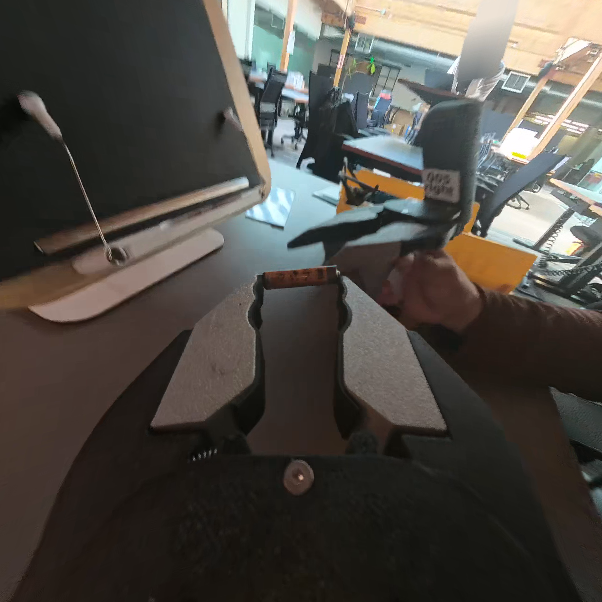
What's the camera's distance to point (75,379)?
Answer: Approximately 0.189 m
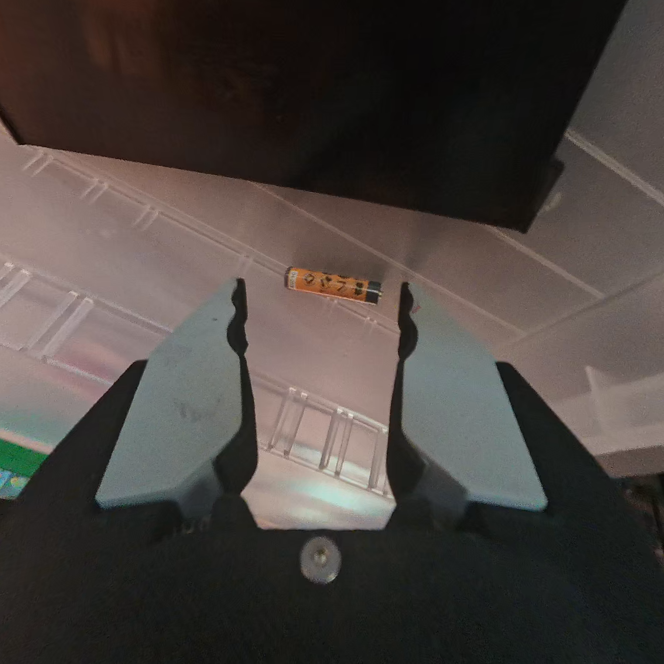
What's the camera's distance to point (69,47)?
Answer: Approximately 0.100 m
